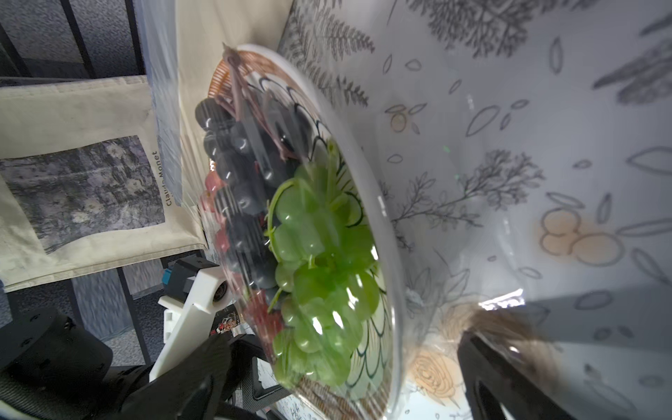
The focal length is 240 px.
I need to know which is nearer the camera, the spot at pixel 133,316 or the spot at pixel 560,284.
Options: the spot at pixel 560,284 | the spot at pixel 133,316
the spot at pixel 560,284
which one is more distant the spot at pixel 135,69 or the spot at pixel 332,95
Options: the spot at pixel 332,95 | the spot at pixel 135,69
the spot at pixel 135,69
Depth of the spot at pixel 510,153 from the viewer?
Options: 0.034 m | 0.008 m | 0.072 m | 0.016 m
0.072 m
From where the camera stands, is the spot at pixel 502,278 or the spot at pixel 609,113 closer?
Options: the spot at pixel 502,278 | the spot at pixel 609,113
the spot at pixel 609,113
